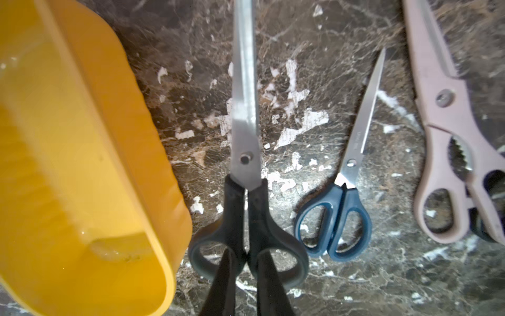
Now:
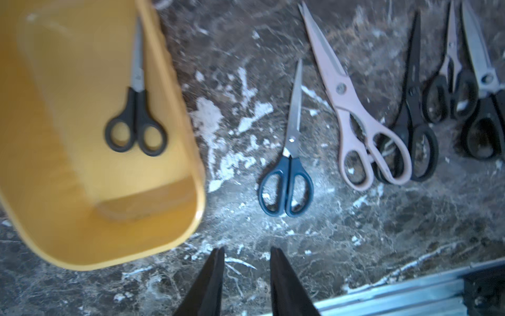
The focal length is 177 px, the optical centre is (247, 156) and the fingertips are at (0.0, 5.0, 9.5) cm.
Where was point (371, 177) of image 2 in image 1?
[464, 227]
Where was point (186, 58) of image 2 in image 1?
[217, 44]
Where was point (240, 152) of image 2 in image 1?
[277, 171]
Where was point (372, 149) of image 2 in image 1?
[478, 191]
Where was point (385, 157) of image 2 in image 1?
[495, 201]
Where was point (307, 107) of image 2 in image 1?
[381, 120]
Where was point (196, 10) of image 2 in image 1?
out of view
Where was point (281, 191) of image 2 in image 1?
[326, 227]
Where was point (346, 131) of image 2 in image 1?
[438, 161]
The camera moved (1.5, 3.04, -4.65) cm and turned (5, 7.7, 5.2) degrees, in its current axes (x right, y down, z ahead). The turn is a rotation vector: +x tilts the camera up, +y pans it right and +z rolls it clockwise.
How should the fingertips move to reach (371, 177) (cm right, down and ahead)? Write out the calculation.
In image 1: (464, 227)
Lens distortion: small
Corrected for the turn = (464, 227) rotated by (-5, -7.7, -5.2) degrees = (423, 217)
Shift in x = 423 - 371 = 52 px
Pixels from centre = 423 - 247 = 176 px
Depth = (focal length × move right - pixels from centre × move ahead) / shift = (177 × 1.5 - 176 × (-4.65)) / 52 = (265.5 - (-818.4)) / 52 = 1083.9 / 52 = 20.8 cm
Right of the camera ≈ 14.7 cm
Down from the camera ≈ 2.2 cm
Offset = (right, down, depth) - fingertips = (14.7, 2.2, 20.8) - (0.0, 5.0, 9.5) = (14.7, -2.8, 11.3) cm
Between the fingers? no
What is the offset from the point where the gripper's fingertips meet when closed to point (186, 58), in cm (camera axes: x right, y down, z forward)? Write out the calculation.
In image 1: (217, 44)
Lens distortion: small
Corrected for the turn = (217, 44) rotated by (-5, -7.7, -5.2) degrees = (185, 65)
Shift in y = 65 - 58 = 7 px, too small to triangulate
Estimated depth ≈ 18.5 cm
Right of the camera ≈ -6.3 cm
Down from the camera ≈ -9.7 cm
Offset = (right, down, depth) - fingertips = (-6.3, -9.7, 18.5) - (0.0, 5.0, 9.5) = (-6.3, -14.7, 9.0) cm
Between the fingers? no
